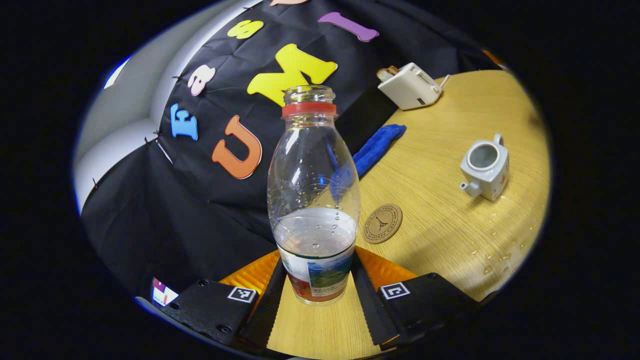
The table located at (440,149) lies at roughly 10.3 inches from the camera.
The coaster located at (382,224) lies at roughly 10.6 inches from the camera.
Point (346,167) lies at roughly 3.5 inches from the camera.
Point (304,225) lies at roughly 3.4 inches from the camera.
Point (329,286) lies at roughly 4.1 inches from the camera.
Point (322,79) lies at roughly 20.1 inches from the camera.
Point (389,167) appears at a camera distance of 15.6 inches.
